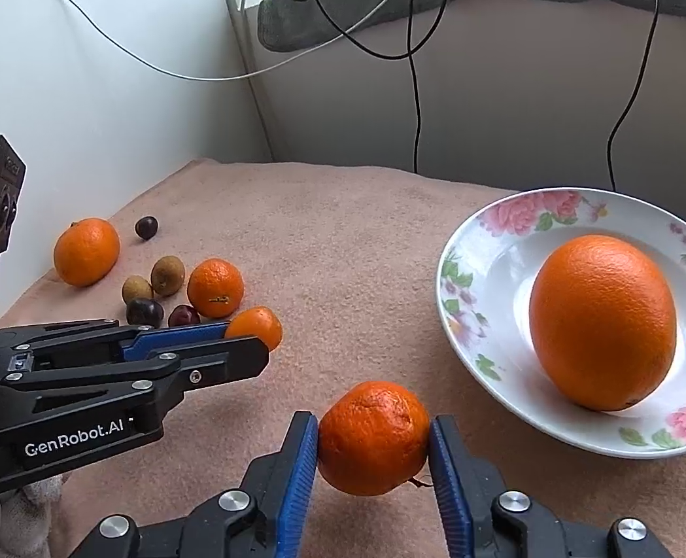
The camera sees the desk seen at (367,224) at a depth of 29.7 centimetres.
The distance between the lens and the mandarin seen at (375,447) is 10.7 centimetres.
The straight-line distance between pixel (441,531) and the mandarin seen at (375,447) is 5.6 centimetres.
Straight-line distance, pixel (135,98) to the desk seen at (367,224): 34.8 centimetres.
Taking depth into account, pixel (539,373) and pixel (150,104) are 50.3 centimetres apart.
